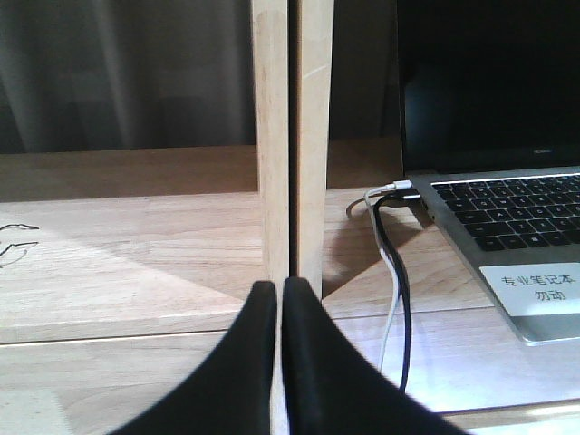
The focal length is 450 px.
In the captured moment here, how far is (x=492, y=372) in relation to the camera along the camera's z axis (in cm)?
39.3

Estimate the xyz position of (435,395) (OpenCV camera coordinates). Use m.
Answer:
(0.139, 0.176, 0.403)

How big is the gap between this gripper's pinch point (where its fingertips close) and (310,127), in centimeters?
16.0

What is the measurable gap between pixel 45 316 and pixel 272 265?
0.167 metres

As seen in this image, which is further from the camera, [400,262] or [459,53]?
[459,53]

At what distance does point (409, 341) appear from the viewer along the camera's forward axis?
0.335 metres

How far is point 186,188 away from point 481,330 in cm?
31.4

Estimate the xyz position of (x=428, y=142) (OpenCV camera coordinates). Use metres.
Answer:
(0.158, -0.059, 0.476)

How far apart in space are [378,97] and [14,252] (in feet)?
1.636

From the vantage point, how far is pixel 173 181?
0.499m

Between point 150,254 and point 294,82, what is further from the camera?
point 150,254

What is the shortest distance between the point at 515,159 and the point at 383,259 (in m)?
0.235

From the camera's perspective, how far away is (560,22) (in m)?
0.465

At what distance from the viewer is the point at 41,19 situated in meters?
0.575

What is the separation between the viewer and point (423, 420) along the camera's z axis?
6.1cm

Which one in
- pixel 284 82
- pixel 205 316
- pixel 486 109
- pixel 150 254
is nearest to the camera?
pixel 284 82

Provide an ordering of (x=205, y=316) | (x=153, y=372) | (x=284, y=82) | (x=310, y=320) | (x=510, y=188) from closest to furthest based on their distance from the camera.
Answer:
(x=310, y=320), (x=284, y=82), (x=205, y=316), (x=153, y=372), (x=510, y=188)

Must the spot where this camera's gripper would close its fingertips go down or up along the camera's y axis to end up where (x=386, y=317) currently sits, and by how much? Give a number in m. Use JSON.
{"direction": "down", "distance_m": 0.061}

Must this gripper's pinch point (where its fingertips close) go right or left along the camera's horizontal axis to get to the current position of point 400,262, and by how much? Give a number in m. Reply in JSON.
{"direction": "right", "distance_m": 0.095}

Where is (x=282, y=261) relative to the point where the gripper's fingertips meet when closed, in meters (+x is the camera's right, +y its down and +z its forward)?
(0.002, 0.013, 0.184)

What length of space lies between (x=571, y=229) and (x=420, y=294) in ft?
0.515

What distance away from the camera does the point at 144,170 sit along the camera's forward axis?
0.523 meters

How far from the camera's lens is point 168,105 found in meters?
0.653

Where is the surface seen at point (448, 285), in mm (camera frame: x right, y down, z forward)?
(131, 67, 349)

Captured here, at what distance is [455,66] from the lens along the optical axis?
0.465m

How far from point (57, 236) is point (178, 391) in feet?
1.258

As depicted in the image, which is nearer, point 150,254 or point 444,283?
point 444,283
